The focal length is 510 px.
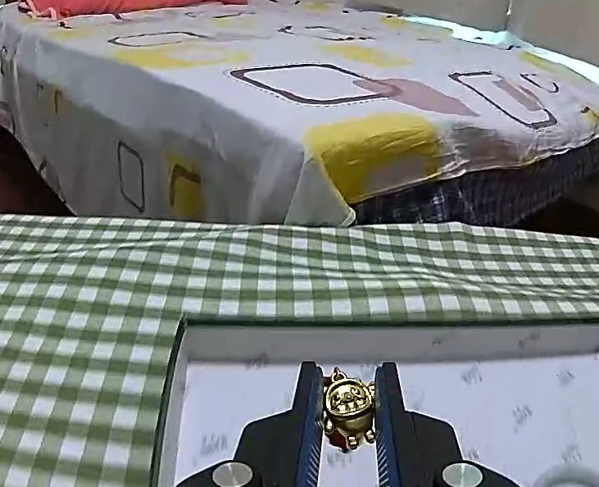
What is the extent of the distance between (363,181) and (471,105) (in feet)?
1.300

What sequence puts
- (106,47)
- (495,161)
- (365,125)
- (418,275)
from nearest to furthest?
(418,275) → (365,125) → (495,161) → (106,47)

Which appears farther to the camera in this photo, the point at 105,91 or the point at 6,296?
the point at 105,91

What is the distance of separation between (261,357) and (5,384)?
184mm

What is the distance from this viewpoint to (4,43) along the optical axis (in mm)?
1481

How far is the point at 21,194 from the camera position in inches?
63.20

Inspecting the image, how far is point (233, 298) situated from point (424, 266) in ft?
0.662

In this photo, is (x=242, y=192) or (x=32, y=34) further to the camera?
(x=32, y=34)

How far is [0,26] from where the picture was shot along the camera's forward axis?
5.120 ft

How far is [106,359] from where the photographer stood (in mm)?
328

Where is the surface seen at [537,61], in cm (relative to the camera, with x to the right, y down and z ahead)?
(76.1, -60.0, 144.0)

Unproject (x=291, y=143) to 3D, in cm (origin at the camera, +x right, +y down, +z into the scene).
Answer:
(-1.0, -10.8, 53.8)

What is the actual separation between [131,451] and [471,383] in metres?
0.229

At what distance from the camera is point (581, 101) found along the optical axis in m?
1.196

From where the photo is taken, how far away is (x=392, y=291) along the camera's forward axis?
0.402m

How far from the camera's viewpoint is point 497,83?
1.064 meters

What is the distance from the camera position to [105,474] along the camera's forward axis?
25.0cm

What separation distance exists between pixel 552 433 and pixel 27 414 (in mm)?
344

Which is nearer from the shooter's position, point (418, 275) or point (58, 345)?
point (58, 345)

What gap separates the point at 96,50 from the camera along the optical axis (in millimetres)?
962

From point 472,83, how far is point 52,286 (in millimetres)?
918

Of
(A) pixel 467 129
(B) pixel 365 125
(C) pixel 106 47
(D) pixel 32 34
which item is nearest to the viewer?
(B) pixel 365 125

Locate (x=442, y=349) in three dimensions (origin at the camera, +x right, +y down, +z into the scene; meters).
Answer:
(0.101, 0.075, 0.343)
